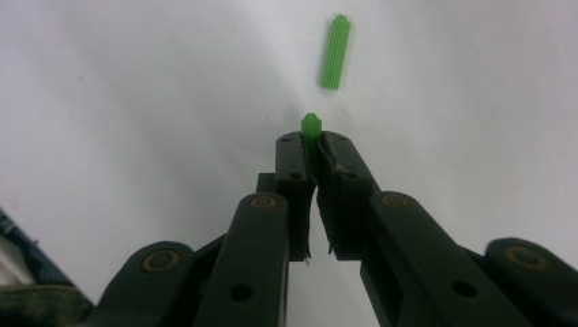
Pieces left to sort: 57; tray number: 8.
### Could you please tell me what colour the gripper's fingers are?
Black or very dark grey

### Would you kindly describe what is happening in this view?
A two-fingered gripper is holding a small green piece between its fingertips, above a plain pale surface. A similar ridged green piece lies on the surface just ahead of it. Some darker, fabric-like material can be seen in the lower left corner.

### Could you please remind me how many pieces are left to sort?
There are 57 pieces left to sort.

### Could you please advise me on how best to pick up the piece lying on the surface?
Please line the fingers up with its long sides and close them gently around its middle.

### What is the depth value of the green plug seen at (311, 126)?
Depth: 0.097 meters.

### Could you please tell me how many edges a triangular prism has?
A triangular prism has nine edges.

